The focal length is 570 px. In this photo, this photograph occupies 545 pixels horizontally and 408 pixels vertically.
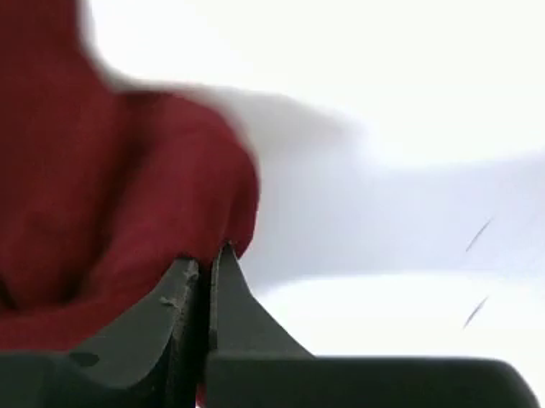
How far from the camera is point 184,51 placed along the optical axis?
0.885 feet

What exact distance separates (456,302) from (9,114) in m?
0.24

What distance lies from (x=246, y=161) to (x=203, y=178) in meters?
0.03

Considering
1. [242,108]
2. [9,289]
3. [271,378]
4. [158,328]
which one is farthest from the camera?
[242,108]

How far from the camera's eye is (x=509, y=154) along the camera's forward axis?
25.1 cm

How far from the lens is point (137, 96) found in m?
0.27

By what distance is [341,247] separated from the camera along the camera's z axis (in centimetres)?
26.9

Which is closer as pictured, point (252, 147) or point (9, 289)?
point (9, 289)

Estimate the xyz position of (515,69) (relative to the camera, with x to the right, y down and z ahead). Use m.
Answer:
(0.104, -0.058, 0.246)

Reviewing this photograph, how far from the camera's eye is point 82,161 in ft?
0.85

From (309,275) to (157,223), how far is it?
9.7 cm

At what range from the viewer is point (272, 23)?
0.26m

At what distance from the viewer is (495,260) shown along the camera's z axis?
0.26m

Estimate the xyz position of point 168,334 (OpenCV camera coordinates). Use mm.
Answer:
(-16, 20, 87)

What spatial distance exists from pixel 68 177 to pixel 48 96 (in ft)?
0.16

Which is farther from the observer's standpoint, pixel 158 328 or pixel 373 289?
pixel 373 289

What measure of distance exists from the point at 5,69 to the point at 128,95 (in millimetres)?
71

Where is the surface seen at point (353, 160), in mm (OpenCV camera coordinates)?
(37, -20, 263)

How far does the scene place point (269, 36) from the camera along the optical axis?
0.26 meters

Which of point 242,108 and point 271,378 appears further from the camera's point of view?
point 242,108

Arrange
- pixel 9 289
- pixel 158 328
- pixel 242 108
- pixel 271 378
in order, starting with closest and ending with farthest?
pixel 271 378
pixel 158 328
pixel 9 289
pixel 242 108

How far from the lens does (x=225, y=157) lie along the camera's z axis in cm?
22.8

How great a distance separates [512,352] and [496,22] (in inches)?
5.74
